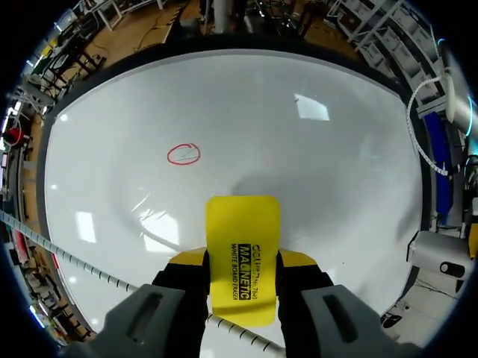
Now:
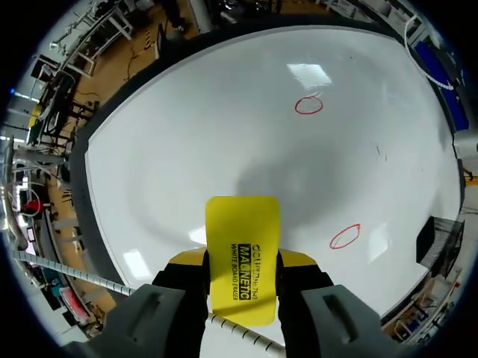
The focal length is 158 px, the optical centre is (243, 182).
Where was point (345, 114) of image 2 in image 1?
[223, 175]
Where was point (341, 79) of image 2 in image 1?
[250, 128]
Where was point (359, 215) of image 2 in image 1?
hidden
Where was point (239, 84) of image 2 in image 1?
[138, 116]
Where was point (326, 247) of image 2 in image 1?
hidden
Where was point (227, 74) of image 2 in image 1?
[137, 102]
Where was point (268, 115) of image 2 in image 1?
[141, 155]
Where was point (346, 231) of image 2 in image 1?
hidden
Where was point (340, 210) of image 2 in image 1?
hidden
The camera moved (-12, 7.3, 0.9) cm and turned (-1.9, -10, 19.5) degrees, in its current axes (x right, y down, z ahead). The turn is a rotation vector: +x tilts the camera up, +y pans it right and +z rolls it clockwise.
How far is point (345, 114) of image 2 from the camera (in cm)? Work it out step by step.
In image 1: (223, 175)
Lens distortion: too large to triangulate
Estimated depth ≈ 14.9 cm
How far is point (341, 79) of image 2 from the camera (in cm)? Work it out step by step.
In image 1: (250, 128)
Lens distortion: too large to triangulate
Estimated depth ≈ 14.8 cm
